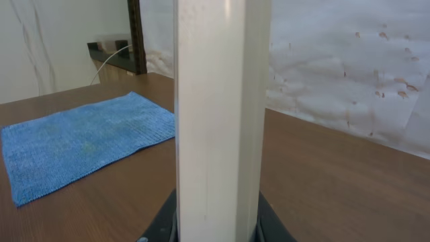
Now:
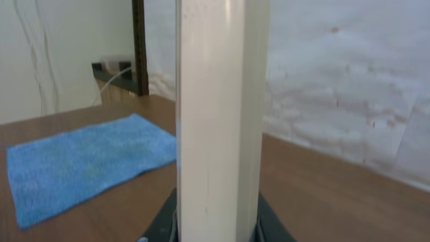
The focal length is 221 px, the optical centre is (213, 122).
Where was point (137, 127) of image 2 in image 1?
[135, 105]
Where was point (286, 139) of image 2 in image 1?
[289, 114]
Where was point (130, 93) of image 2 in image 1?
[127, 72]
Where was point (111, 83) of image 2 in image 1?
[108, 63]
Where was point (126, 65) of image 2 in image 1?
[123, 44]
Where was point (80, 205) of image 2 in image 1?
[77, 182]
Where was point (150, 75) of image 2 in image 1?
[147, 53]
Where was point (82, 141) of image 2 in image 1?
[79, 120]
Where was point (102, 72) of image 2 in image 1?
[98, 52]
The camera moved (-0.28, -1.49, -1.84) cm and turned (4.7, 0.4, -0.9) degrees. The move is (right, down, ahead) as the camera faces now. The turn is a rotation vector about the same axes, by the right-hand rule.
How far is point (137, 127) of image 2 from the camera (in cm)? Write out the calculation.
Same point in image 1: (135, 105)
Lens distortion: small
With the camera's turn undone = (135, 105) rotated by (-4.7, -0.4, 0.9) degrees = (134, 122)
Disparity in y = 122 - 127 = -5 px, too small to triangulate
Depth ~ 59.0 cm
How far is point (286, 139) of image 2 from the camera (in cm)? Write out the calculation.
Same point in image 1: (289, 114)
Lens distortion: small
With the camera's turn undone = (289, 114) rotated by (-4.7, -0.4, 0.9) degrees = (287, 133)
Disparity in y = 133 - 139 = -6 px, too small to triangulate
Depth ~ 52.9 cm
